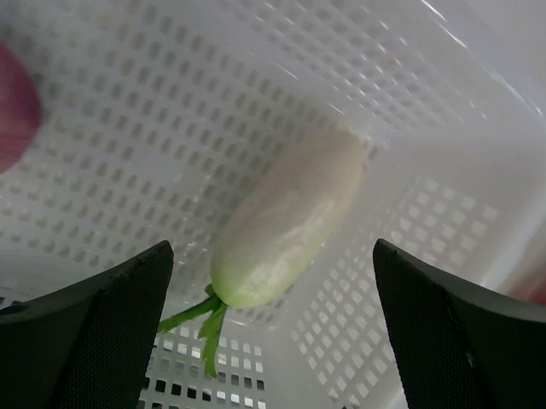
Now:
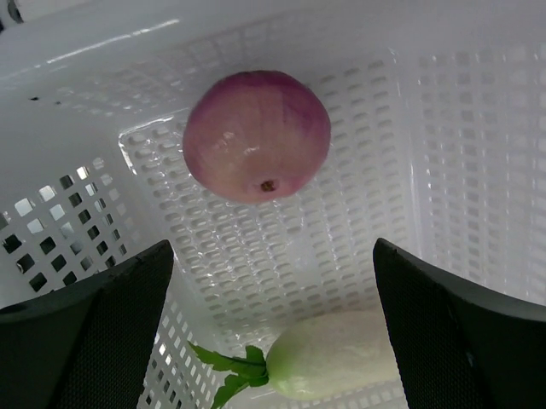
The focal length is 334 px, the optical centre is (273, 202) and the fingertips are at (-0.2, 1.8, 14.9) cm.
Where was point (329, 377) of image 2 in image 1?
[266, 256]
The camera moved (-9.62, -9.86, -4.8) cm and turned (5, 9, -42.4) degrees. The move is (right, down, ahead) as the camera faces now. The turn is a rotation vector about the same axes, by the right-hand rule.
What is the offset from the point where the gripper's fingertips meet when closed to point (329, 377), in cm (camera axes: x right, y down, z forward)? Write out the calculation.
Same point in image 1: (266, 256)
Lens distortion: small
With the camera's turn undone = (266, 256) rotated by (-5, -9, 42.4) degrees = (170, 247)
Parallax in x = 170 − 329 = -159 px
Pixels from centre = 170 − 273 = -103 px
Depth = (focal length × move right − pixels from centre × move ahead) / parallax = (334 × (-9.62) − (-103) × (-4.8)) / (-159) = (-3213.08 − 494.4) / (-159) = -3707.48 / (-159) = 23.3 cm
Right of the camera ≈ 4.0 cm
Down from the camera ≈ 12.4 cm
From the fingertips = (right, down, depth) − fingertips = (4.0, 12.4, 23.3) − (-0.2, 1.8, 14.9) = (4.2, 10.6, 8.4) cm
Would the fingertips close on that exact spot? no
